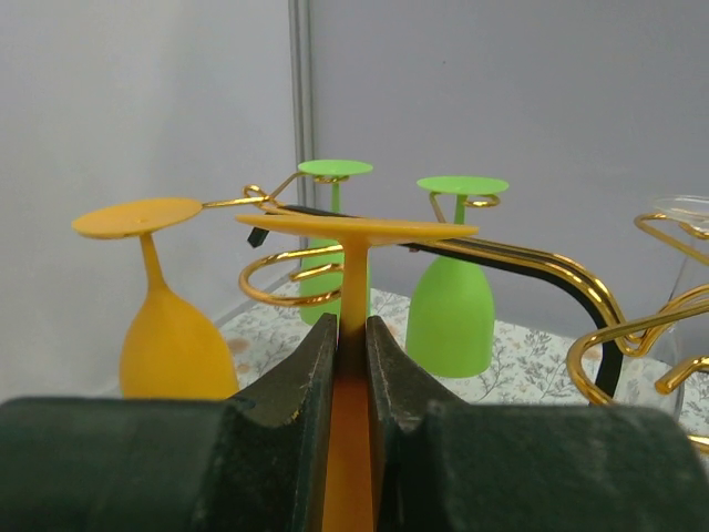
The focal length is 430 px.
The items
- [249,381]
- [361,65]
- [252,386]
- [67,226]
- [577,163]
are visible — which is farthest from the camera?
[361,65]

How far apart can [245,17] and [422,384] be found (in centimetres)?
70.0

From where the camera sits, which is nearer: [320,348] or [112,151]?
[320,348]

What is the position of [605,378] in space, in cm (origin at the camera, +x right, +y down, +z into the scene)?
(13.9, 5.9, 23.8)

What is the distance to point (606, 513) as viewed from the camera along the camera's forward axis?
30 millimetres

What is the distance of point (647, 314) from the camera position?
2.152 feet

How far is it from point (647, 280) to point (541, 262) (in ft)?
1.74

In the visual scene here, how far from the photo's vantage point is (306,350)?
0.11m

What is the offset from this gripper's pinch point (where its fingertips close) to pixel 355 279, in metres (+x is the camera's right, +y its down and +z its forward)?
(0.003, -0.016, -0.021)

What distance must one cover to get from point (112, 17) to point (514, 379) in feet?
2.11

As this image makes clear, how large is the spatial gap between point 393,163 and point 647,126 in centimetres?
37.5

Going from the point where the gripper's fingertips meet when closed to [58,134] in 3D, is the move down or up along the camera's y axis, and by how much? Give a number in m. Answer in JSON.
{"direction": "up", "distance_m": 0.161}

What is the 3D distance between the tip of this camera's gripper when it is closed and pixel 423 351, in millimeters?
261

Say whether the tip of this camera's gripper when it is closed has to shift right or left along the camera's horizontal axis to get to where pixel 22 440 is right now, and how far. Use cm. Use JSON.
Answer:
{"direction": "left", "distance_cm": 2.2}

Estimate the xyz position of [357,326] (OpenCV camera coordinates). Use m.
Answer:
(0.000, 0.016, 0.127)

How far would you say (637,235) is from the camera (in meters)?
0.62

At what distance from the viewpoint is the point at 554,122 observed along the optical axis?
616 millimetres

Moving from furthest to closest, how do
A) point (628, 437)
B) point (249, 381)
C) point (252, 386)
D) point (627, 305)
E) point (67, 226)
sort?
point (627, 305) → point (249, 381) → point (67, 226) → point (252, 386) → point (628, 437)

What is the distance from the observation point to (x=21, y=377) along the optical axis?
1.514 ft

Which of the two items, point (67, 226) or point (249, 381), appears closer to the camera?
point (67, 226)

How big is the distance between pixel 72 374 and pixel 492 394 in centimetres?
51.5

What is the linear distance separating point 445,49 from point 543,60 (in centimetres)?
14.3

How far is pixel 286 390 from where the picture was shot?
0.08 m

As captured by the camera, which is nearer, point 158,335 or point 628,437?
point 628,437

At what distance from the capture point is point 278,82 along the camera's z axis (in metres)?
0.73

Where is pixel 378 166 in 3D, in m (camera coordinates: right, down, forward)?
(0.038, -0.189, 0.775)

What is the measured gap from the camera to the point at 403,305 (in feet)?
2.43
